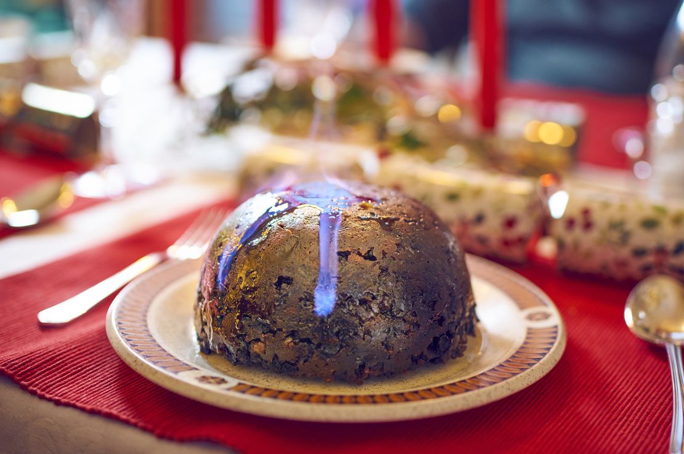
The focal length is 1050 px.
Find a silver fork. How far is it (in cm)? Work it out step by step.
Position in the image: (135, 269)
Endpoints: (41, 324), (225, 213)
Span in pixels = sqrt((225 - 41)^2 + (324 - 213)^2) = 215 px
Physical span ≈ 12.6 cm
Depth = focal length * physical span / span in pixels = 1050 * 12.6 / 215 = 61.5 cm
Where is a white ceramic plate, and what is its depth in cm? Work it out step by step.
Position in the image: (404, 397)
Endpoints: (117, 352), (558, 359)
Span in pixels = sqrt((558 - 117)^2 + (359 - 352)^2) = 441 px
Physical span ≈ 20.4 cm
Depth = focal length * physical span / span in pixels = 1050 * 20.4 / 441 = 48.6 cm
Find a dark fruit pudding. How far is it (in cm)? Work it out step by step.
Position in the image: (334, 284)
Endpoints: (201, 281), (470, 287)
Span in pixels = sqrt((470 - 201)^2 + (287 - 281)^2) = 269 px
Physical span ≈ 12.5 cm
Depth = focal length * physical span / span in pixels = 1050 * 12.5 / 269 = 48.8 cm
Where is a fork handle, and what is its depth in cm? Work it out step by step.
Position in the image: (97, 292)
Endpoints: (41, 323), (166, 254)
Span in pixels = sqrt((166 - 41)^2 + (323 - 254)^2) = 143 px
Physical span ≈ 7.8 cm
Depth = focal length * physical span / span in pixels = 1050 * 7.8 / 143 = 57.3 cm
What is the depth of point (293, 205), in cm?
50.6
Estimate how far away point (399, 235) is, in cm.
49.7
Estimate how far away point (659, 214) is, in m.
0.626
